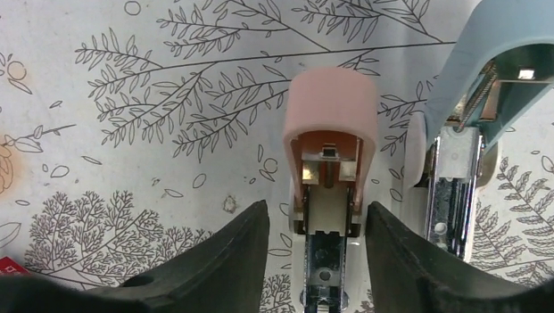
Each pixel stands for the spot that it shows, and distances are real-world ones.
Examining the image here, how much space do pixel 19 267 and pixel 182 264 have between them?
0.125 m

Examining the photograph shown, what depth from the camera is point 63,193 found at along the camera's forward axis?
0.563ft

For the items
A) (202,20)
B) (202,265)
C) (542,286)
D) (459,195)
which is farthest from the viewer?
(202,20)

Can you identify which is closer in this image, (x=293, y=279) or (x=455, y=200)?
(x=455, y=200)

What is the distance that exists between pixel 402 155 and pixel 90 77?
0.425ft

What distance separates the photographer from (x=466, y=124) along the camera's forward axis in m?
0.121

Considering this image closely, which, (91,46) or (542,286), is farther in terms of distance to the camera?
(91,46)

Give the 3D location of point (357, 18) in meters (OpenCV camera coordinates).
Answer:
(0.031, -0.053, 0.146)

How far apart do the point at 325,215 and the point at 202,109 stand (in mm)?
67

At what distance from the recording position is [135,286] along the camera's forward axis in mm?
73

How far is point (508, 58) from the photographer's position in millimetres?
81

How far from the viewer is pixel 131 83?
16.2 centimetres

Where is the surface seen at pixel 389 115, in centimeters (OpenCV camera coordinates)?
(4.4, -1.6, 14.8)

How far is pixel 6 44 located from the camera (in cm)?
16.8

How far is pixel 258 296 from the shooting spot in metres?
0.124

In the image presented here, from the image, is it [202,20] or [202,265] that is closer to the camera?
[202,265]

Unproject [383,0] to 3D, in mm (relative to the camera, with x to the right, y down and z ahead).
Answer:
(40, -59, 144)

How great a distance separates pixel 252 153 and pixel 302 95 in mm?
70

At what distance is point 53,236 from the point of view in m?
0.175

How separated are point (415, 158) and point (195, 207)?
9.0 cm

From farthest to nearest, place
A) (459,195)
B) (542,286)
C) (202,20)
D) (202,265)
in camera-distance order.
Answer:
(202,20) → (459,195) → (202,265) → (542,286)

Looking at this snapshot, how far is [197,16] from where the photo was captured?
0.508 feet

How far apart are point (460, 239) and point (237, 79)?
0.104 meters
